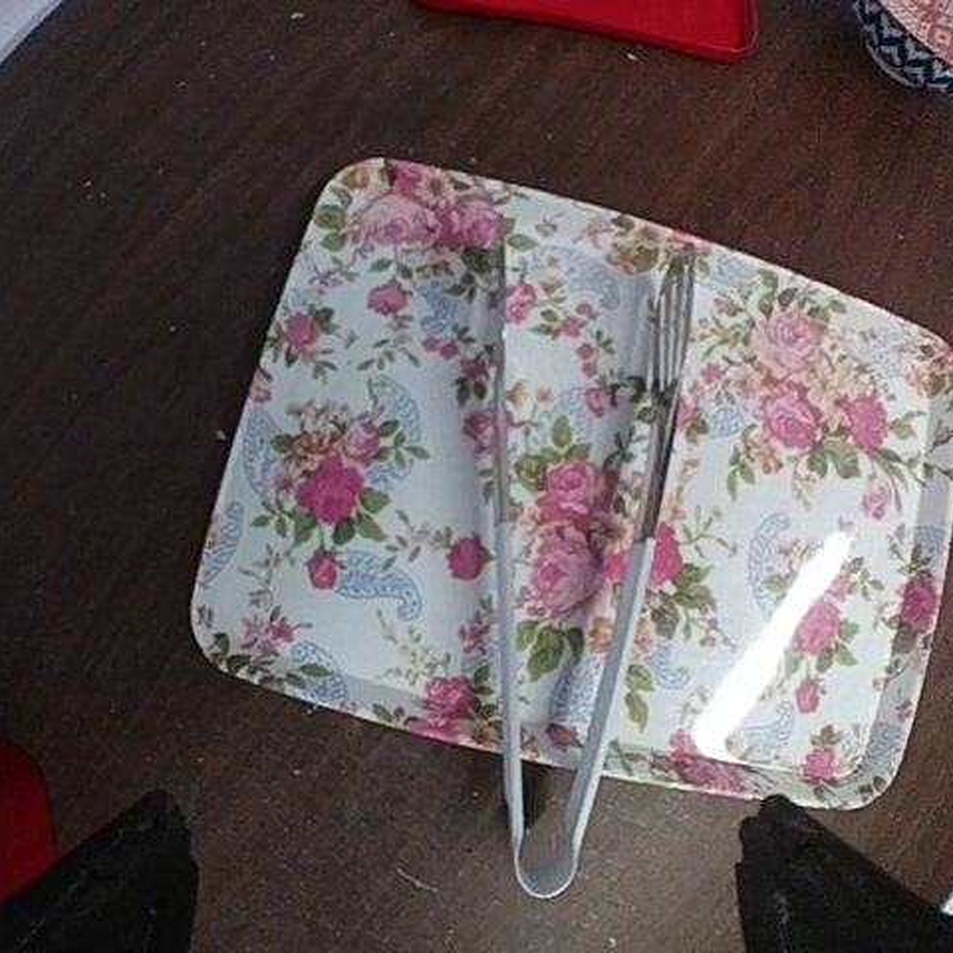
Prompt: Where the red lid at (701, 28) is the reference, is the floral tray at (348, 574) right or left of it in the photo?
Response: Left.

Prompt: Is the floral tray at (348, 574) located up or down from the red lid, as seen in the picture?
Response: Down.

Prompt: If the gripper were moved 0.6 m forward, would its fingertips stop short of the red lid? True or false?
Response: False.

